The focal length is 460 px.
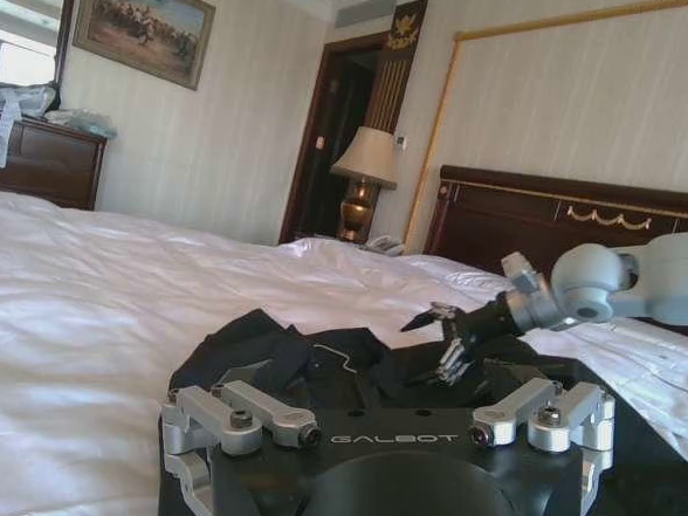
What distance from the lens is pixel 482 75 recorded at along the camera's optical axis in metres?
2.623

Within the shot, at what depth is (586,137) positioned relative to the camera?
2105mm

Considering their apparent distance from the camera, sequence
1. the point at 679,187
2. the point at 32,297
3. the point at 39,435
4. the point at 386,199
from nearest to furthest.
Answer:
the point at 39,435
the point at 32,297
the point at 679,187
the point at 386,199

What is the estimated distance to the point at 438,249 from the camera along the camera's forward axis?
266.9 cm

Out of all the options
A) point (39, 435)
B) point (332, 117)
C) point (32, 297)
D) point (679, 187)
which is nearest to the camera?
point (39, 435)

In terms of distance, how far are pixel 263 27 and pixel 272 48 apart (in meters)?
0.163

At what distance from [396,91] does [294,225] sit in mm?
1531

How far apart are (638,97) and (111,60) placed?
3154 millimetres

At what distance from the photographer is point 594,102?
2096 millimetres

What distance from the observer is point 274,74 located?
151.14 inches

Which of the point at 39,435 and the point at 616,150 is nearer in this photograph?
the point at 39,435

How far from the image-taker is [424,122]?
2.941 m

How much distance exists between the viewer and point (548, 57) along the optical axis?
7.582 ft

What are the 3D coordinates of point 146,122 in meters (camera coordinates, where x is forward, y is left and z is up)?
(3.374, 1.428, 0.985)

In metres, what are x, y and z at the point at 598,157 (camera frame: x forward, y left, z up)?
(2.055, -1.152, 0.456)

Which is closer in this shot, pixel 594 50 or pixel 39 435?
pixel 39 435

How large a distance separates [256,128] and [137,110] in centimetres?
92.7

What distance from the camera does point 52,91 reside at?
8.857ft

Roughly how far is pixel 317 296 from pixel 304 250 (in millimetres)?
868

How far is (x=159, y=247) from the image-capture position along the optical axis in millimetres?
1217

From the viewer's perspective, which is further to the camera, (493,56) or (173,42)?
(173,42)

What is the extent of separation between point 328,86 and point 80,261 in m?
3.463

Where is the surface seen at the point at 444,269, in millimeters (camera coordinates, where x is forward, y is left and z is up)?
(2116, -461, -54)
